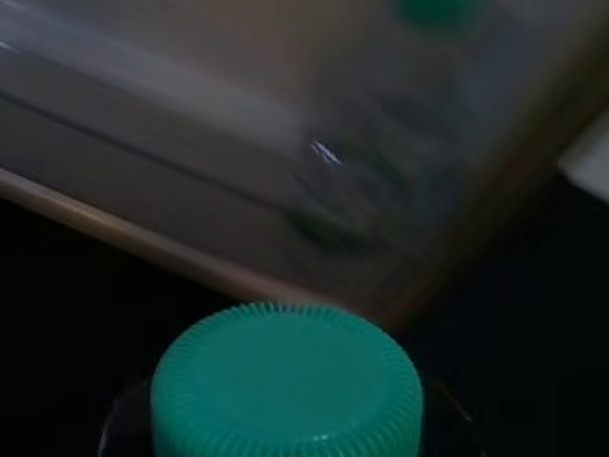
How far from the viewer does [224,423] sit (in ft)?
0.22

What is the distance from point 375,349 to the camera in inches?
2.95

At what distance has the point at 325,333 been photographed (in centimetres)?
7.6

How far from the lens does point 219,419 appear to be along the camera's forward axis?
0.223ft

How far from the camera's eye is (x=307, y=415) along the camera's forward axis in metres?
0.07

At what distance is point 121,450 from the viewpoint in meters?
0.07

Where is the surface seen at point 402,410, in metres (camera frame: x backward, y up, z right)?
(-0.070, -0.017, 0.009)

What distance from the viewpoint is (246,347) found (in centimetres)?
7.5

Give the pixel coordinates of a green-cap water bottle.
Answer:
(287,441)

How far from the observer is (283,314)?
3.07 inches
